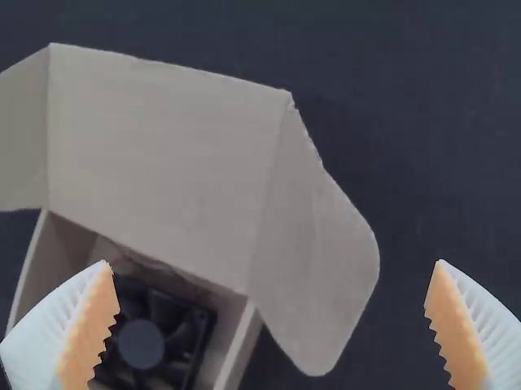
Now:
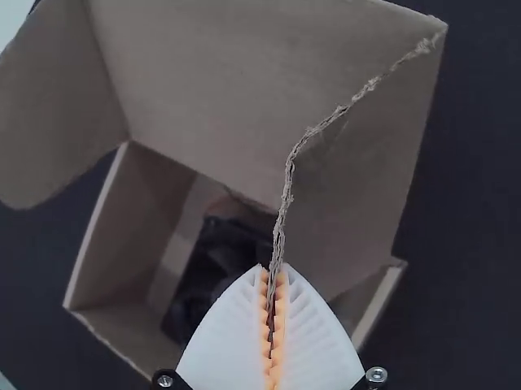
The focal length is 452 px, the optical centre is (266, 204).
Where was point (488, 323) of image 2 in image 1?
[351, 351]
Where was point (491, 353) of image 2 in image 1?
[358, 375]
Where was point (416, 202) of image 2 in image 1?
hidden
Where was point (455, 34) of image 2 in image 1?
[314, 113]
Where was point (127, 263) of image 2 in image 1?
hidden
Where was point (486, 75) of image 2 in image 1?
[340, 146]
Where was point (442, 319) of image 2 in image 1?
hidden
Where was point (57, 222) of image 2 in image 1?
out of view
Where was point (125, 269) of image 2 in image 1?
hidden
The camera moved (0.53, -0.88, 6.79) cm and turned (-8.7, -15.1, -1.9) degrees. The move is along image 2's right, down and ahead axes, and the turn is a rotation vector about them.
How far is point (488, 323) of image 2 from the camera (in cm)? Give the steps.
Same point in image 1: (351, 351)
Lens distortion: too large to triangulate
Estimated depth ≈ 25.3 cm
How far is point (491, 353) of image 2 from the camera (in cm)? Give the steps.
Same point in image 1: (358, 375)
Lens distortion: too large to triangulate
Estimated depth ≈ 24.9 cm
